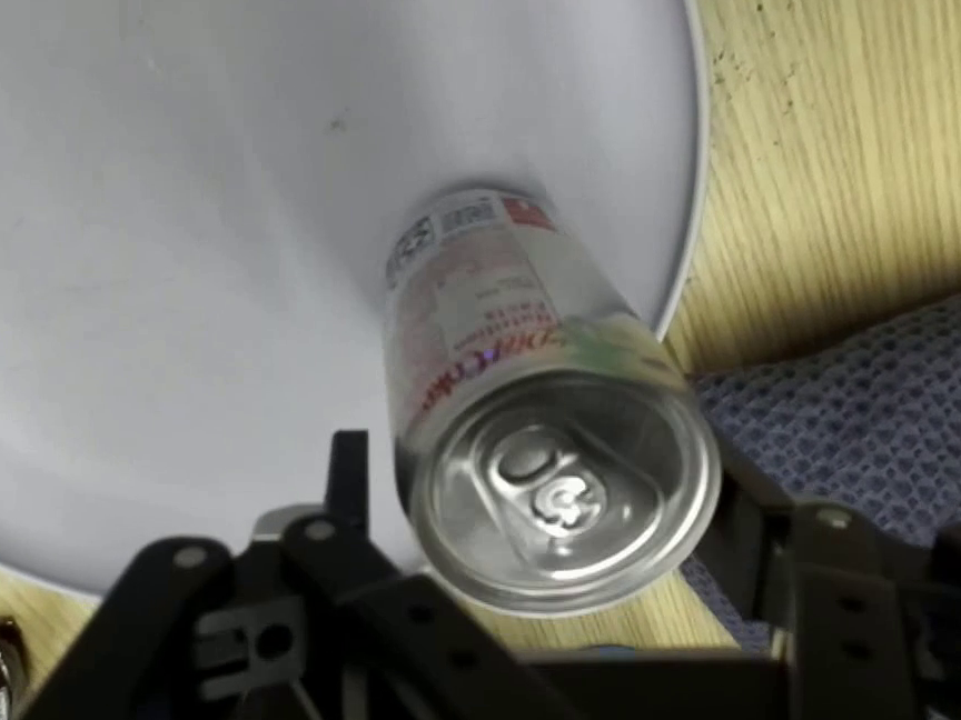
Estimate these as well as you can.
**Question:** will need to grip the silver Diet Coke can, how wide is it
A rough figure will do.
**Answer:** approximately 0.05 metres

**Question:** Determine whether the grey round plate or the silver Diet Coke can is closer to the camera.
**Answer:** the silver Diet Coke can

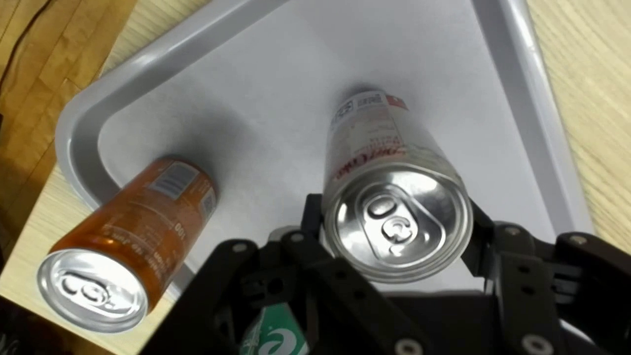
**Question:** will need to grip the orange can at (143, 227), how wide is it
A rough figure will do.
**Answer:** approximately 0.05 metres

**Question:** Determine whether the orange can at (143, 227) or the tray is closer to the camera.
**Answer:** the orange can

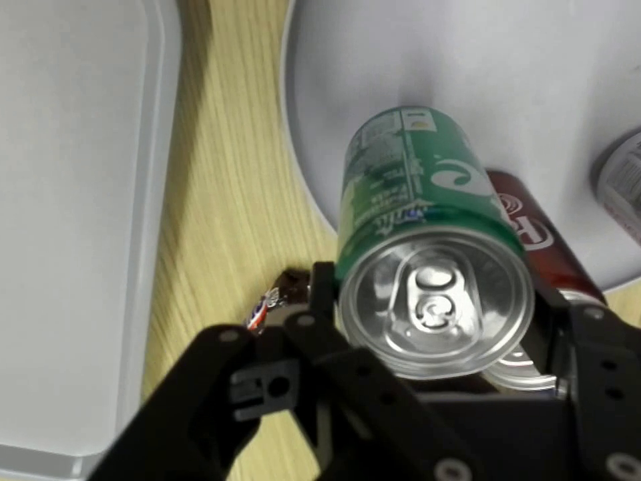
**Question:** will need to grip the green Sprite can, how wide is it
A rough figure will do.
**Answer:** approximately 0.05 metres

